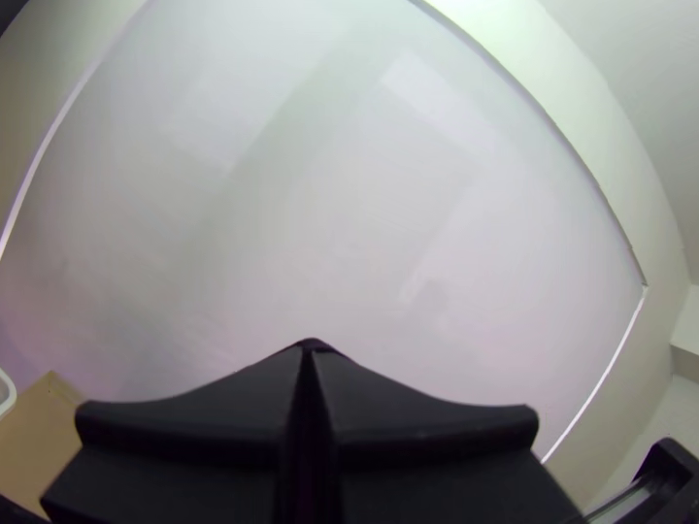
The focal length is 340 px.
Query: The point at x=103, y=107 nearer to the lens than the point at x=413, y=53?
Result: Yes.
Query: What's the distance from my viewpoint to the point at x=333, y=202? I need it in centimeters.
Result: 70.0
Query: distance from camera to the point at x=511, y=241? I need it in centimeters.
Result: 80.0
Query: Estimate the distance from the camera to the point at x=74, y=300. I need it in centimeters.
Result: 59.1
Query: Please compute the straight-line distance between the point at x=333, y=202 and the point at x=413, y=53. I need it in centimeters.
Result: 43.5
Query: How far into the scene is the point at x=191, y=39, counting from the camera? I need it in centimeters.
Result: 59.5
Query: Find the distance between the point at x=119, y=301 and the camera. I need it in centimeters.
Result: 61.9
